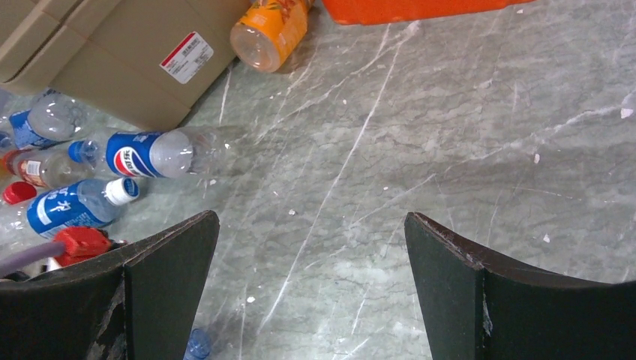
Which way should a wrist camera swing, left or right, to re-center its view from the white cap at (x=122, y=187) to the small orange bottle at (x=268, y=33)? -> Right
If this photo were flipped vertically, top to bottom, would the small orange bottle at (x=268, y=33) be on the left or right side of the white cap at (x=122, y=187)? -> Right
